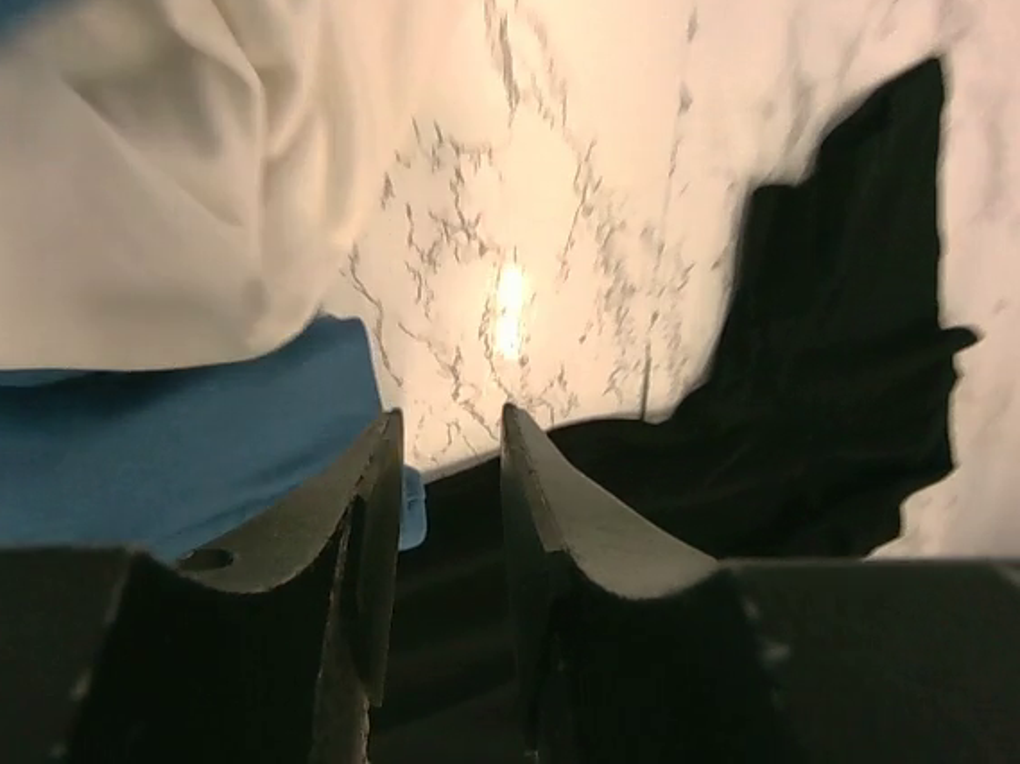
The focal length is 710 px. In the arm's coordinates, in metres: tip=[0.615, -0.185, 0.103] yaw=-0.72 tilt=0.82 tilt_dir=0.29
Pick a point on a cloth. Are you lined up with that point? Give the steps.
Cloth: at (156, 460)
Going straight down, the gripper lands at: (351, 367)
Offset right in the picture ≈ -0.052 m
Offset up in the picture ≈ -0.018 m
Picture right, in the arm's axes = (cos(yaw), sin(yaw)) = (cos(-0.72), sin(-0.72)) = (0.752, -0.659)
Picture up, in the arm's axes = (-sin(yaw), cos(yaw)) = (0.659, 0.752)
Move = offset right × picture right + offset up × picture up = -0.052 × (0.752, -0.659) + (-0.018) × (0.659, 0.752) = (-0.051, 0.021) m
Goal = tip + move = (0.615, -0.185) + (-0.051, 0.021) = (0.564, -0.164) m
Distance to move = √((-0.051)² + 0.021²) = 0.055 m
Lined up (within 0.02 m)? 0.055 ≥ 0.02, so no
